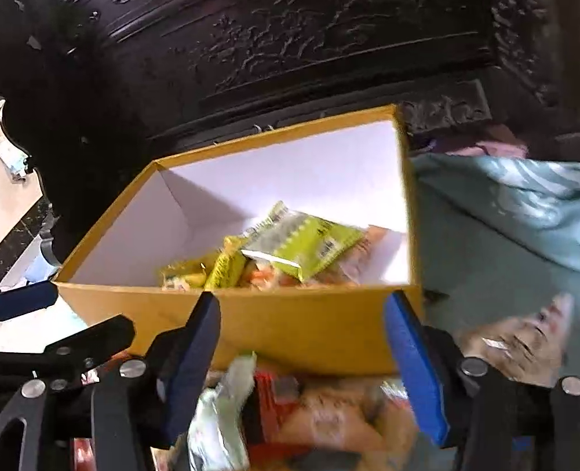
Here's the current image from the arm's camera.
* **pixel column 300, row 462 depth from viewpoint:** 0.223m.
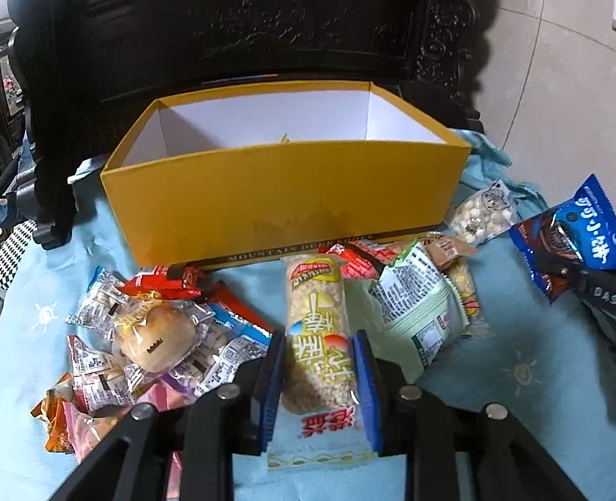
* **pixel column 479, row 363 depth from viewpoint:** 0.206m.
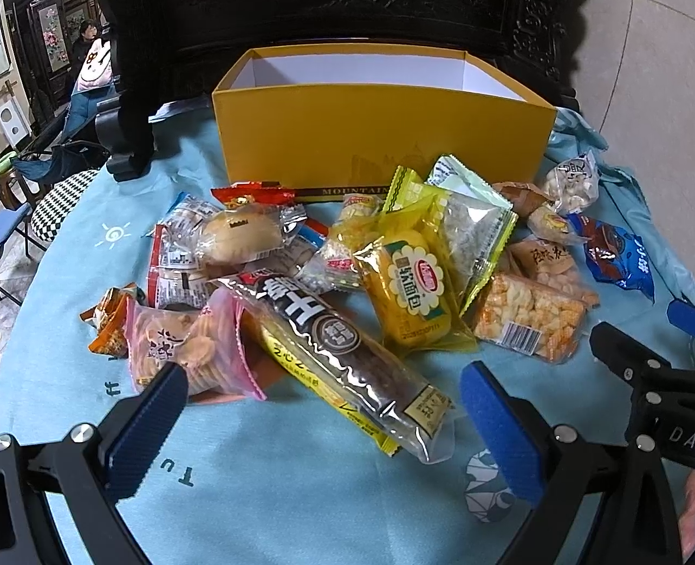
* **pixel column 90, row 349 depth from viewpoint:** 0.190m.
